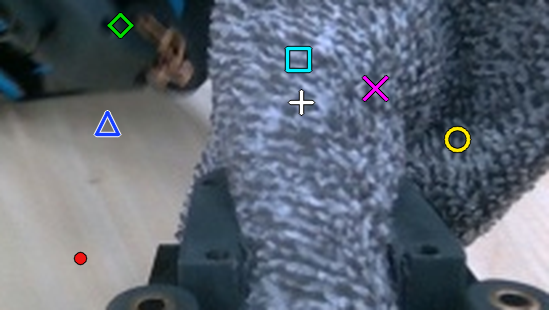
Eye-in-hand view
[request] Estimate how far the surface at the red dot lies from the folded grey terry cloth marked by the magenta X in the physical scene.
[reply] Approximately 12.2 cm.
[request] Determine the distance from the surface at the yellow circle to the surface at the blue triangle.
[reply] Approximately 13.8 cm.
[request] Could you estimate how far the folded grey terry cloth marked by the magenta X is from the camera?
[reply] Approximately 8.7 cm.
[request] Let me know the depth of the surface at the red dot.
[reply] Approximately 17.4 cm.
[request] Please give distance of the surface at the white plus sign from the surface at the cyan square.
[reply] Approximately 0.7 cm.
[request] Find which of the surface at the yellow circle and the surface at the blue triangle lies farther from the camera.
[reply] The surface at the blue triangle.
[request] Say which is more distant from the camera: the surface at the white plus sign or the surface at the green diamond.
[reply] The surface at the green diamond.
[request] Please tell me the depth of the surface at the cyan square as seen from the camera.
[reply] Approximately 8.5 cm.
